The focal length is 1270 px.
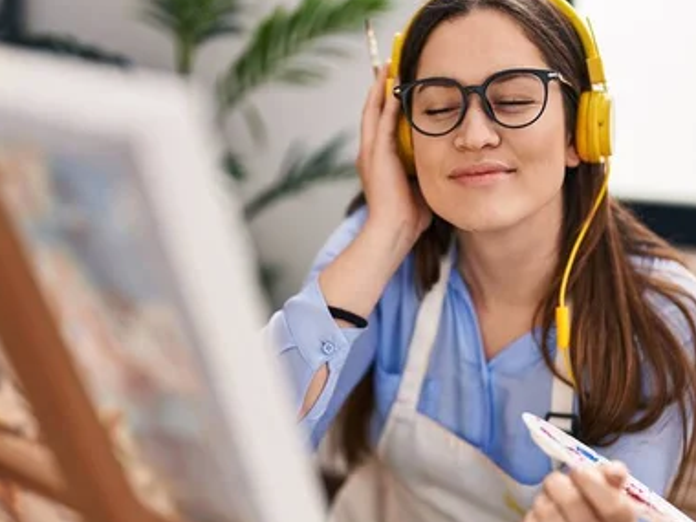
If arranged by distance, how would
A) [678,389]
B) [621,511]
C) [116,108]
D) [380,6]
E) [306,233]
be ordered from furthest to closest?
[306,233] → [380,6] → [678,389] → [621,511] → [116,108]

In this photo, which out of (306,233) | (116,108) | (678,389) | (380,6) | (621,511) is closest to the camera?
(116,108)

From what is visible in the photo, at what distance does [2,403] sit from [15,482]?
0.07m

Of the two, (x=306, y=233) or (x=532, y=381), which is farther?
(x=306, y=233)

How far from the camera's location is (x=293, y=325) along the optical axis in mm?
1370

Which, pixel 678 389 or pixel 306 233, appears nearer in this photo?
pixel 678 389

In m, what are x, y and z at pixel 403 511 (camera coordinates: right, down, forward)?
(0.07, 0.31, 1.57)

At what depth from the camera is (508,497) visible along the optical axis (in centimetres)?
145

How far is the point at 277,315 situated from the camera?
4.54ft

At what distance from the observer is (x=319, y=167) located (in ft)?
7.81

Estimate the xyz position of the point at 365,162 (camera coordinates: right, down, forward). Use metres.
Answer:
(0.02, -0.11, 1.45)

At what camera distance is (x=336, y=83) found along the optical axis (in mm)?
2444

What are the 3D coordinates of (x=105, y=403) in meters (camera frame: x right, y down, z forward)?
(-0.12, 0.07, 0.64)

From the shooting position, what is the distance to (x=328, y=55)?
7.92ft

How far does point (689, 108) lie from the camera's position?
2.46 meters

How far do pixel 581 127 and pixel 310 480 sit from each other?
798 millimetres

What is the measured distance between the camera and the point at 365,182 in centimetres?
146

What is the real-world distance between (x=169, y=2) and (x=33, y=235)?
5.72 ft

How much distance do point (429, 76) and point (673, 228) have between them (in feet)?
4.15

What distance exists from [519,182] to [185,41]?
1.14 m

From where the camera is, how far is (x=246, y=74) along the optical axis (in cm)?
230

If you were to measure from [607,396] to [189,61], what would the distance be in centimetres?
125

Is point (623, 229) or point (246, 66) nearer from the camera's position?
point (623, 229)
